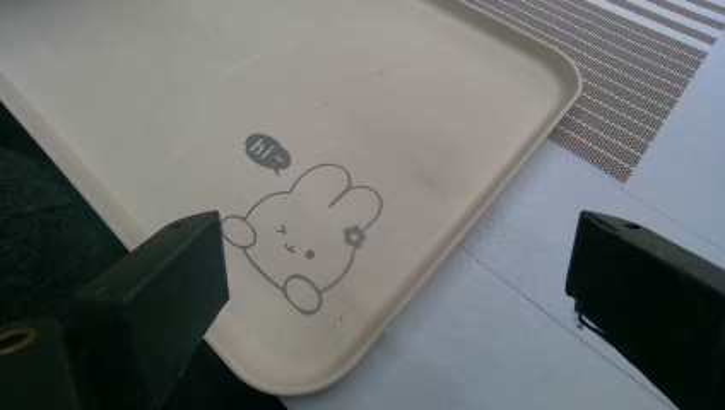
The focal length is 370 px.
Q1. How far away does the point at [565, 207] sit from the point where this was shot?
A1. 20.4cm

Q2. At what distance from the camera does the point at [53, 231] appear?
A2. 18.3cm

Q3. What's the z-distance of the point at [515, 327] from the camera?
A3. 17.2cm

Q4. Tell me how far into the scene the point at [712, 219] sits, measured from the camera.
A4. 20.3cm

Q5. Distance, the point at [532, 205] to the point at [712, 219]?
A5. 9.9cm

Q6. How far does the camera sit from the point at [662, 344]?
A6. 7.2cm

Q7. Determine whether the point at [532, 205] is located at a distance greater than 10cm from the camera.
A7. yes

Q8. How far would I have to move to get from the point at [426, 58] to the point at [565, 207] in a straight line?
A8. 13.2cm

